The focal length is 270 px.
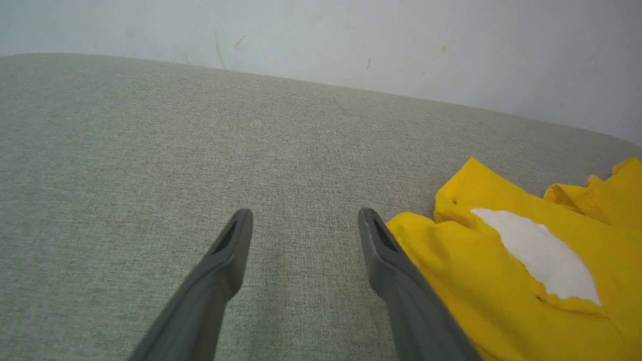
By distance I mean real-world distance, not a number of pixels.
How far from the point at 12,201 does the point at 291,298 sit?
0.572 ft

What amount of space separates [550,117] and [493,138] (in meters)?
0.410

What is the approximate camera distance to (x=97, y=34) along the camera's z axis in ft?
1.390

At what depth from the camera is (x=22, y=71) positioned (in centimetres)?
26.1

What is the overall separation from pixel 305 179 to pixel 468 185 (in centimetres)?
11.8

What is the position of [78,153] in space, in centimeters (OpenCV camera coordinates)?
(-17.1, -1.9, 18.1)

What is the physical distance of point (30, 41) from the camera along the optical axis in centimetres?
41.9

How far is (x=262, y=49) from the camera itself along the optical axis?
461 millimetres

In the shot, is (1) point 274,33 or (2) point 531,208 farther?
(1) point 274,33

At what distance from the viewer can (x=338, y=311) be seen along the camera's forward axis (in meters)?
0.137

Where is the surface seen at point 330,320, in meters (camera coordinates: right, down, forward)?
(0.005, 0.069, 0.134)

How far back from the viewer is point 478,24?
1.469 feet

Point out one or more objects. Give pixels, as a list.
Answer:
- garment (539,282)

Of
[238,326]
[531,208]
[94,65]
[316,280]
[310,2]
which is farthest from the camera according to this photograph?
[310,2]

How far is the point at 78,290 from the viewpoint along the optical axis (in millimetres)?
122

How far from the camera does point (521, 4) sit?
428 mm

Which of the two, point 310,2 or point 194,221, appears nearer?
point 194,221

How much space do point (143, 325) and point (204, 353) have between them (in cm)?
8.1
